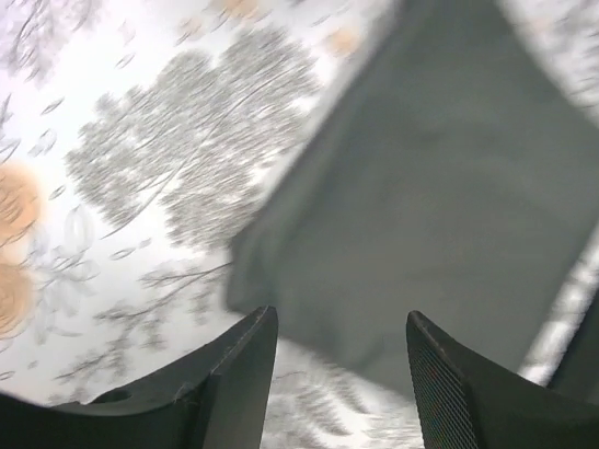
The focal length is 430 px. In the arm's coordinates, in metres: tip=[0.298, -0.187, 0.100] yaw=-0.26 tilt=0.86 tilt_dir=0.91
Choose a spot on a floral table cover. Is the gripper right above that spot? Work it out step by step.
Floral table cover: at (147, 106)
Going straight down, the gripper lands at: (270, 283)
Error right in the image: about -0.058 m
Error up in the image: about 0.085 m
Image right, in the arm's axes = (cos(yaw), sin(yaw)) = (cos(-0.26), sin(-0.26)) = (0.966, -0.257)
Image up, in the arm's axes = (-sin(yaw), cos(yaw)) = (0.257, 0.966)
Move = error right * image right + error up * image up = -0.058 * (0.966, -0.257) + 0.085 * (0.257, 0.966) = (-0.034, 0.097) m
Target = tip + move = (0.298, -0.187) + (-0.034, 0.097) = (0.264, -0.090) m
Length of the move = sqrt((-0.034)^2 + 0.097^2) = 0.103 m
Lined up (within 0.02 m)? 0.103 >= 0.02, so no
